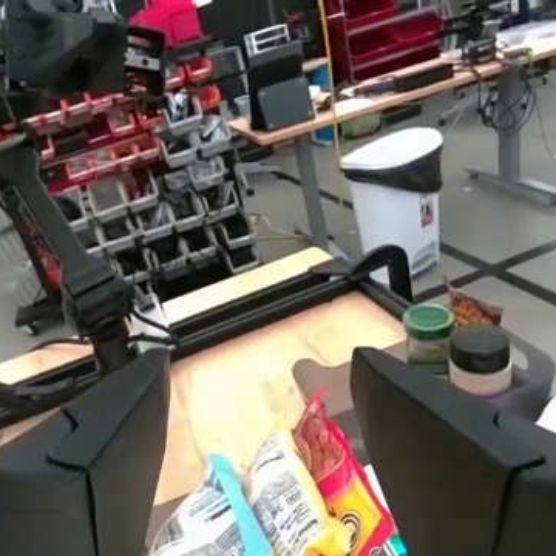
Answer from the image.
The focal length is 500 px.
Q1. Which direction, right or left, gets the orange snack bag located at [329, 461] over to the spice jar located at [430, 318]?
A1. right

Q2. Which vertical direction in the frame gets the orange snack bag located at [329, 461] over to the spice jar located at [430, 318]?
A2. up

